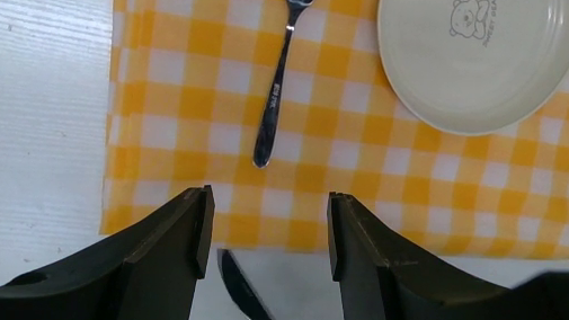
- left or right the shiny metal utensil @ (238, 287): left
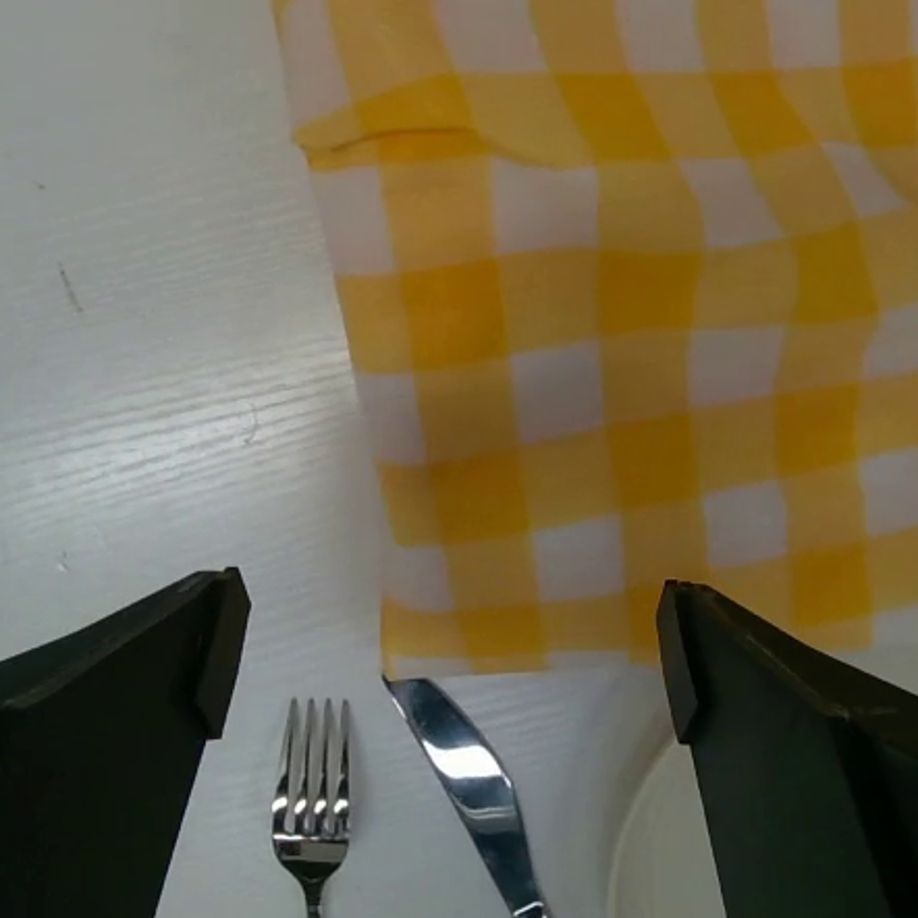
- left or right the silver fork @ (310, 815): left
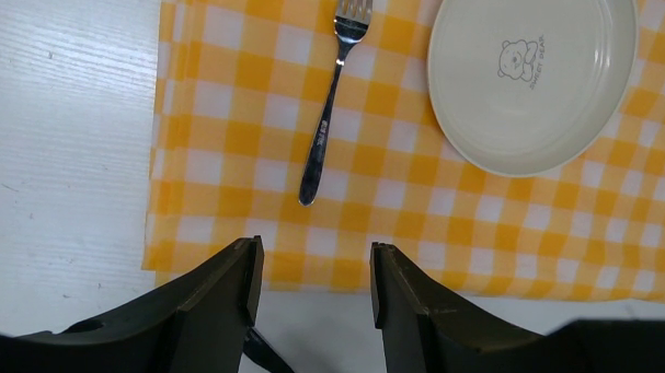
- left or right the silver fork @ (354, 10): right
